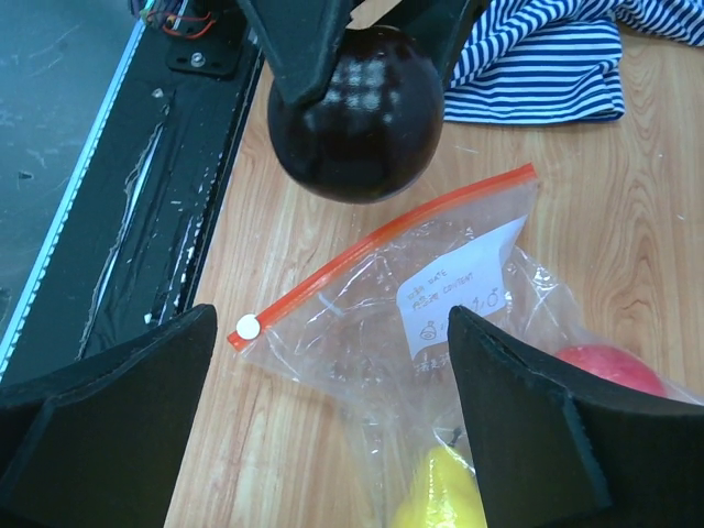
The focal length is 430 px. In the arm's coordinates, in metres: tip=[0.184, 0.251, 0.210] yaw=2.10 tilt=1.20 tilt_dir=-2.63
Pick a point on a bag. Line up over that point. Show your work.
Bag: pixel (440, 297)
Going straight down, the gripper lands at: (329, 370)
Error right in the image ≈ 0.067 m
Error up in the image ≈ 0.036 m
Image right, in the arm's axes = (cos(yaw), sin(yaw)) = (cos(2.10), sin(2.10)) = (-0.505, 0.863)
Image up, in the arm's axes = (-sin(yaw), cos(yaw)) = (-0.863, -0.505)
Move = error right * image right + error up * image up = 0.067 * (-0.505, 0.863) + 0.036 * (-0.863, -0.505) = (-0.065, 0.040) m
Goal = tip + move = (0.184, 0.251) + (-0.065, 0.040) = (0.119, 0.291) m
Length of the move = sqrt((-0.065)^2 + 0.040^2) = 0.076 m
Lined up before the move (within 0.02 m)? 0.076 >= 0.02, so no
